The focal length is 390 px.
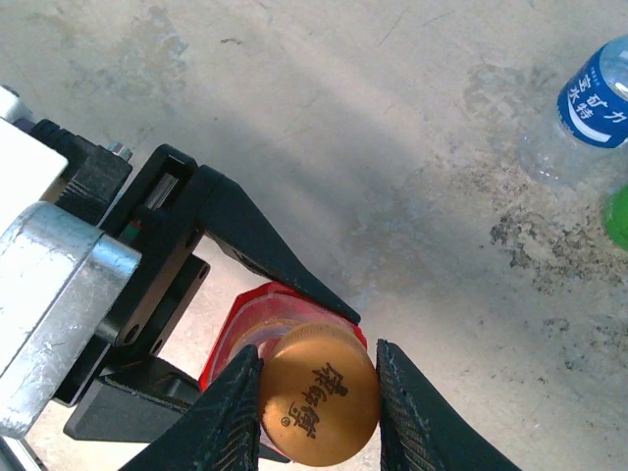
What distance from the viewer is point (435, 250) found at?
0.335 meters

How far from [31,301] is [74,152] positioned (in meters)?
0.033

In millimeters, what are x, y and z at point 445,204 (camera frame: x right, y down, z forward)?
(119, -26, 347)

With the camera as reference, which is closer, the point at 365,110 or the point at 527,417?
the point at 527,417

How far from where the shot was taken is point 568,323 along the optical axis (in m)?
0.315

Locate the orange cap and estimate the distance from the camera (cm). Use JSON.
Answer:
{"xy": [324, 412], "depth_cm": 8.5}

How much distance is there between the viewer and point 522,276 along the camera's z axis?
0.327m

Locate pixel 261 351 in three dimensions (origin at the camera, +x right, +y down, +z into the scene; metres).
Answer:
(-0.014, 0.032, 0.105)

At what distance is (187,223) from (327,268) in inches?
8.01

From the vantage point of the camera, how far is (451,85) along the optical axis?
385mm

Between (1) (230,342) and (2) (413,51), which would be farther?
(2) (413,51)

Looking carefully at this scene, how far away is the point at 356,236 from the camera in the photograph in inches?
13.34

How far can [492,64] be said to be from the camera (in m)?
0.393

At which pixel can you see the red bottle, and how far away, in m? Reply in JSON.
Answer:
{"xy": [250, 309], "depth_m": 0.146}

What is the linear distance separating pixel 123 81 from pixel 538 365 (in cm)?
46.5

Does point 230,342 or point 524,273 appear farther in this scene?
point 524,273

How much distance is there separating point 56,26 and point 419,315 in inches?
18.86

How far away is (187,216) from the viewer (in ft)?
0.455

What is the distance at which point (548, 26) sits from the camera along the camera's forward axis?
40.7 centimetres
